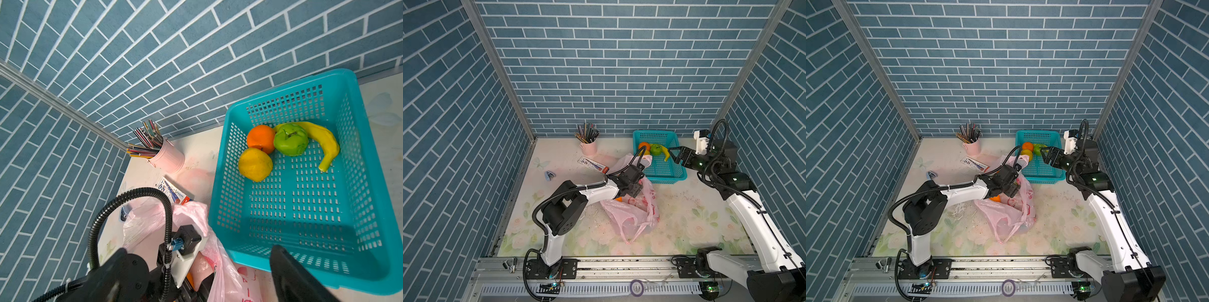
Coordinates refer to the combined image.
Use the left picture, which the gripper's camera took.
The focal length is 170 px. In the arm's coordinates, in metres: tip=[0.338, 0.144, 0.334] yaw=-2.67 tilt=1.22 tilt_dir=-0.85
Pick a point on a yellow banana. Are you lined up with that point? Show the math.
Yellow banana: at (325, 146)
Spot straight below the gripper: (297, 287)
Gap right in the image: about 0.139 m
Gap up in the image: about 0.221 m
Image right, in the arm's axes = (cos(yaw), sin(yaw)) = (cos(-2.67), sin(-2.67)) = (-0.891, -0.454)
Image up, in the arm's axes = (-sin(yaw), cos(yaw)) = (0.454, -0.891)
Move = gap right * image right + gap up * image up = 0.139 * (-0.891, -0.454) + 0.221 * (0.454, -0.891) = (-0.024, -0.260) m
New position = tip + move = (0.338, 0.144) + (-0.024, -0.260) = (0.314, -0.116) m
Length of the move = sqrt((-0.024)^2 + (-0.260)^2) = 0.261 m
Lined up (within 0.02 m)? 0.261 >= 0.02, so no
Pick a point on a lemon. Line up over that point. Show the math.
Lemon: at (255, 164)
Spot straight below the gripper: (297, 287)
Gap right in the image: about -0.001 m
Gap up in the image: about 0.208 m
Image right, in the arm's axes = (cos(yaw), sin(yaw)) = (cos(-2.67), sin(-2.67)) = (-0.891, -0.454)
Image up, in the arm's axes = (-sin(yaw), cos(yaw)) = (0.454, -0.891)
Move = gap right * image right + gap up * image up = -0.001 * (-0.891, -0.454) + 0.208 * (0.454, -0.891) = (0.095, -0.185) m
New position = tip + move = (0.338, 0.144) + (0.095, -0.185) = (0.433, -0.041) m
Length of the move = sqrt(0.095^2 + (-0.185)^2) = 0.208 m
Lined up before the move (within 0.02 m)? 0.208 >= 0.02, so no
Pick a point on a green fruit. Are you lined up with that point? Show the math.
Green fruit: at (290, 139)
Spot straight below the gripper: (297, 287)
Gap right in the image: about 0.083 m (as if seen from straight overhead; perspective puts the point's pixel left of the landing spot)
Gap up in the image: about 0.240 m
Image right, in the arm's axes = (cos(yaw), sin(yaw)) = (cos(-2.67), sin(-2.67)) = (-0.891, -0.454)
Image up, in the arm's axes = (-sin(yaw), cos(yaw)) = (0.454, -0.891)
Move = gap right * image right + gap up * image up = 0.083 * (-0.891, -0.454) + 0.240 * (0.454, -0.891) = (0.035, -0.252) m
New position = tip + move = (0.338, 0.144) + (0.035, -0.252) = (0.373, -0.108) m
Length of the move = sqrt(0.035^2 + (-0.252)^2) = 0.254 m
Lined up (within 0.02 m)? 0.254 >= 0.02, so no
